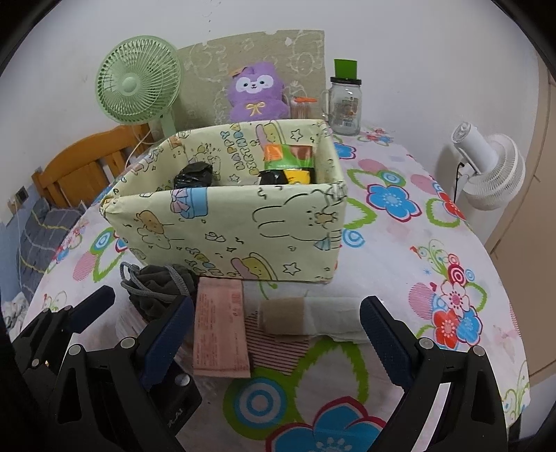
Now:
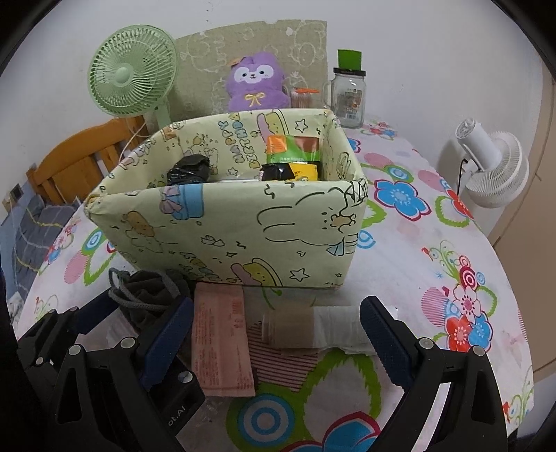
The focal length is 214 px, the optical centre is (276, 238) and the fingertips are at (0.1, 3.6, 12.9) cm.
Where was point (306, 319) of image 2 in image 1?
[298, 309]
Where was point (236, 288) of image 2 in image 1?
[236, 282]
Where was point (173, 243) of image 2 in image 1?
[180, 239]
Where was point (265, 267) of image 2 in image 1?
[261, 261]
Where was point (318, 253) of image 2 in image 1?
[307, 248]
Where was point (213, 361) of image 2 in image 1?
[213, 344]
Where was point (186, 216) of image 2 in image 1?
[193, 215]
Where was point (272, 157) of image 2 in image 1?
[269, 164]
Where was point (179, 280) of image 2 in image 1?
[184, 273]
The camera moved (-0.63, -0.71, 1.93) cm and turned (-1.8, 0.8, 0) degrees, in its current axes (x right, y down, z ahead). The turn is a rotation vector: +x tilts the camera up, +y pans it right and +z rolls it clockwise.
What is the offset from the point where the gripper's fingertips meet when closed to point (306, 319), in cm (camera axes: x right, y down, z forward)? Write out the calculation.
In image 1: (298, 309)
Lens distortion: too large to triangulate
Estimated depth ≈ 13.2 cm
Right of the camera ≈ 2.0 cm
Down from the camera ≈ 5.3 cm
Offset = (right, down, depth) - fingertips = (2.0, 5.3, 13.2) - (0.1, 3.6, 12.9) = (1.9, 1.7, 0.3) cm
Would closing now pinch that exact spot? maybe
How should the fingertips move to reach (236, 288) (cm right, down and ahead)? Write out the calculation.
In image 1: (236, 282)
Lens distortion: small
Without the rotation = (236, 282) rotated by (1.8, -0.8, 0) degrees = (233, 275)
Shift in y = 275 - 288 = -13 px
Pixels from centre = 275 - 238 = 37 px
Depth = (focal length × move down - pixels from centre × move ahead) / shift = (214 × (-0.71) - 37 × 1.93) / (-13) = (-151.94 - 71.41) / (-13) = -223.35 / (-13) = 17.2 cm
Right of the camera ≈ -3.3 cm
Down from the camera ≈ 4.2 cm
Offset = (right, down, depth) - fingertips = (-3.3, 4.2, 17.2) - (0.1, 3.6, 12.9) = (-3.4, 0.6, 4.3) cm
Would closing now pinch that exact spot? no
